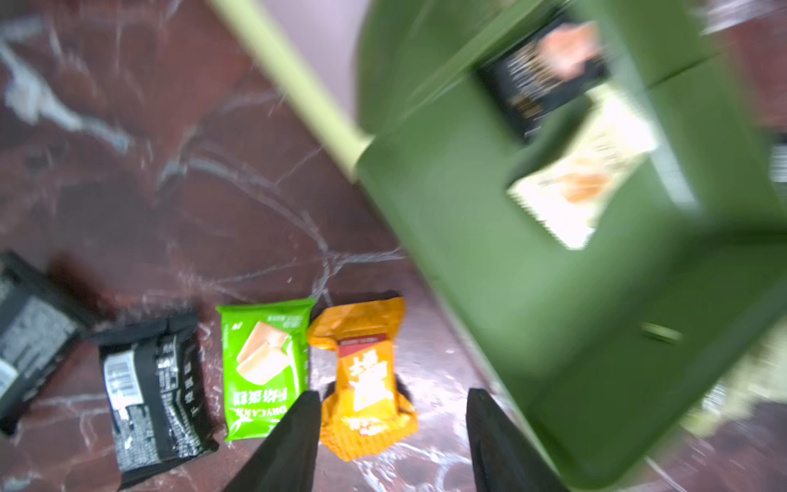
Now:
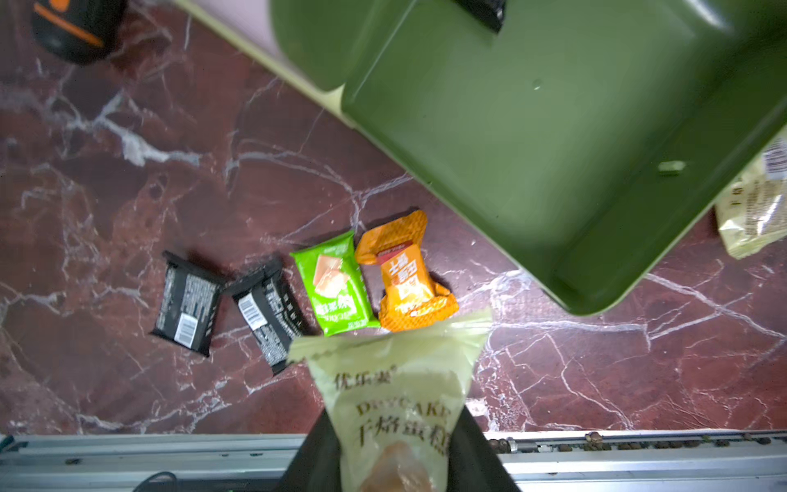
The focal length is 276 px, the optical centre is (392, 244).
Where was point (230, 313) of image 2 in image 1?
[86, 369]
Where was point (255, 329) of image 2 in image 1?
[117, 407]
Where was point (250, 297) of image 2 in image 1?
[129, 357]
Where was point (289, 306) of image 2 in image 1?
[188, 382]
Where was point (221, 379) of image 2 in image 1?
[21, 475]
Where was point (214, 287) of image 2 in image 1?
[74, 327]
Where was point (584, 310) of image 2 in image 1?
[578, 482]
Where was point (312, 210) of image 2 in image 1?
[266, 259]
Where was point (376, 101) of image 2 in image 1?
[385, 163]
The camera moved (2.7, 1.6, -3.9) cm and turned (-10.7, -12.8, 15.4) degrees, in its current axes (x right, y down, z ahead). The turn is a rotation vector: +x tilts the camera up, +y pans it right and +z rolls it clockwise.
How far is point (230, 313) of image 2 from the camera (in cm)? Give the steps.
Match in image 1: (86, 369)
Lens distortion: small, but non-square pixels can throw off triangulation
Estimated depth ≈ 24.2 cm
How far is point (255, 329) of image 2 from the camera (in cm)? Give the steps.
Match in image 1: (117, 407)
Lens distortion: small, but non-square pixels can throw off triangulation
Estimated depth ≈ 22.3 cm
